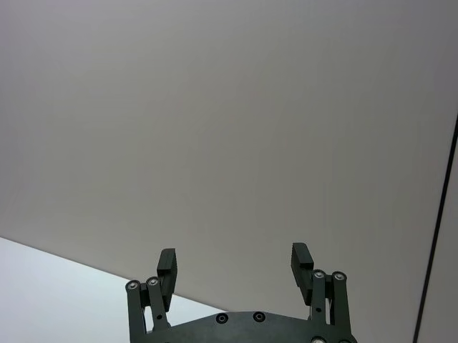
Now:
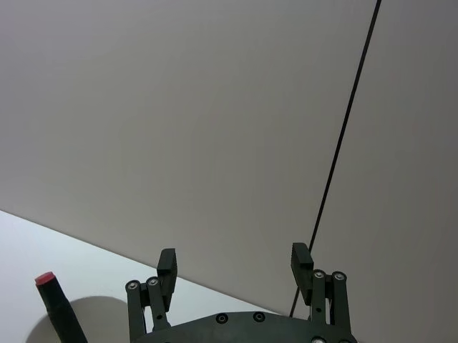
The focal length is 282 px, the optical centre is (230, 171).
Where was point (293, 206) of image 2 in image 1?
[393, 242]
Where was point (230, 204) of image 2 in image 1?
[314, 244]
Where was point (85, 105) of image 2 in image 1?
[148, 151]
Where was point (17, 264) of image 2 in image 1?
[88, 325]
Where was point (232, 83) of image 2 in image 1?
[307, 111]
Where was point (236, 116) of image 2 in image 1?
[314, 145]
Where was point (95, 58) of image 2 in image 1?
[157, 103]
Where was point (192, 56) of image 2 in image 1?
[260, 89]
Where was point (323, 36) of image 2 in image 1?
[410, 47]
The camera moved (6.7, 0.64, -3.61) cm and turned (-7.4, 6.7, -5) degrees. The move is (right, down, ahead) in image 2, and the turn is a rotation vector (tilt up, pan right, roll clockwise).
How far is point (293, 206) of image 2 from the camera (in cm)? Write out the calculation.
Match in image 1: (393, 242)
Lens distortion: small
Corrected for the turn = (393, 242) rotated by (7.4, -6.7, 5) degrees = (344, 213)
Shift in x = 344 − 293 = 51 px
Pixels from centre = 344 − 230 = 114 px
Depth = (focal length × move right − pixels from centre × move ahead) / shift = (282 × 6.7 − 114 × (-3.61)) / 51 = (1889.4 − (-411.54)) / 51 = 2300.94 / 51 = 45.1 cm
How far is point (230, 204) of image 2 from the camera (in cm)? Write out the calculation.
Match in image 1: (314, 244)
Lens distortion: small
Corrected for the turn = (314, 244) rotated by (7.4, -6.7, 5) degrees = (273, 210)
Shift in x = 273 − 230 = 43 px
Pixels from centre = 273 − 230 = 43 px
Depth = (focal length × move right − pixels from centre × move ahead) / shift = (282 × 6.7 − 43 × (-3.61)) / 43 = (1889.4 − (-155.23)) / 43 = 2044.63 / 43 = 47.5 cm
